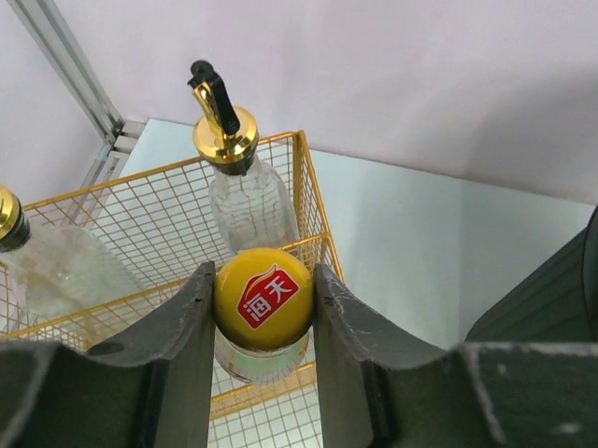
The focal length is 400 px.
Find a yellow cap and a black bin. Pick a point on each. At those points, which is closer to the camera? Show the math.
Yellow cap: at (263, 280), depth ≈ 12.4 cm
Black bin: at (591, 298), depth ≈ 20.0 cm
Compare the depths: 12.4 < 20.0
Answer: yellow cap
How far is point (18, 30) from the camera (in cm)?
44.9
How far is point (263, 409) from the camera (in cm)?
42.5
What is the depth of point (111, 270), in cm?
29.8
